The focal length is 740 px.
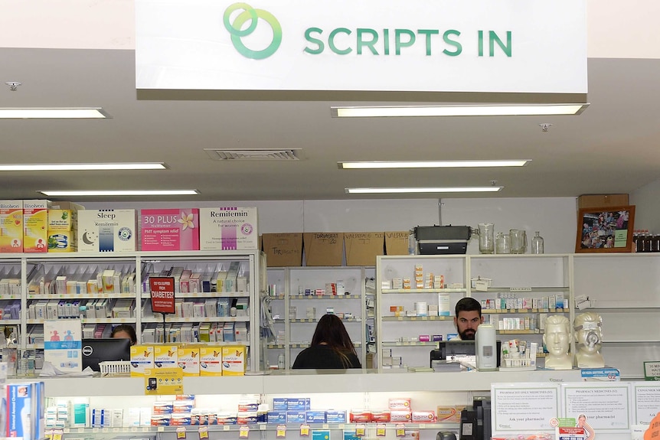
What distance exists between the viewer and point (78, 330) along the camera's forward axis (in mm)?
5031

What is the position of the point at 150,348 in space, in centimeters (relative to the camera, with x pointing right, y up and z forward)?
(-110, -79, 454)

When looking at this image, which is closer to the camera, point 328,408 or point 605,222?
point 328,408

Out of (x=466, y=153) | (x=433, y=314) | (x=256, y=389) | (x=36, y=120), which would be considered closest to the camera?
(x=256, y=389)

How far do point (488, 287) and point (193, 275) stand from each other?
335 cm

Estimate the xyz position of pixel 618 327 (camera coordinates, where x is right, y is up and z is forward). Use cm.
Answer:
(342, -127, 880)

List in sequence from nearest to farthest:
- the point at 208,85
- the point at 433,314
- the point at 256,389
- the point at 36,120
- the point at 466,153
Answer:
the point at 208,85 → the point at 256,389 → the point at 36,120 → the point at 466,153 → the point at 433,314

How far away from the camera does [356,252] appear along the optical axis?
970cm

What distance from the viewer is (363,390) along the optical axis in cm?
439

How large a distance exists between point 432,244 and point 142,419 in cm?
464

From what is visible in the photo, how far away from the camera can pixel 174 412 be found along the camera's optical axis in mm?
4406

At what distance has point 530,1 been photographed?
85.4 inches

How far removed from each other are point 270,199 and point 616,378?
6539 millimetres

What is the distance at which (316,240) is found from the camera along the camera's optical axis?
32.1 ft

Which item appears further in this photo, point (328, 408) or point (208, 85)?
point (328, 408)

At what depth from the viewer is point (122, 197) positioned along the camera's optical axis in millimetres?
9891

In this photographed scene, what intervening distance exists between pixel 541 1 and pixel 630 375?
24.9ft

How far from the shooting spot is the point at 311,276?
10070mm

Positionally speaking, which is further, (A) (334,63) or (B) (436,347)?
(B) (436,347)

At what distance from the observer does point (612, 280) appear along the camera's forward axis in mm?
8914

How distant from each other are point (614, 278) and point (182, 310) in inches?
201

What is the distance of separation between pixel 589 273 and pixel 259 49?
7664 mm

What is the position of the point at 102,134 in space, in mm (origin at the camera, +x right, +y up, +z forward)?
(-1839, 692, 5996)
